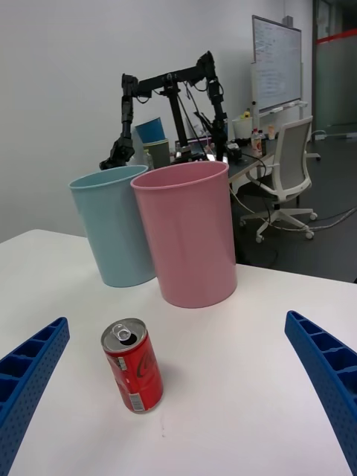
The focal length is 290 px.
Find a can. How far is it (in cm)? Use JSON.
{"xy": [134, 364], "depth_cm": 31.4}
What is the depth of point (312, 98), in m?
6.065
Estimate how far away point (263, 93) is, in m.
3.260
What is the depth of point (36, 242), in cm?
96.8
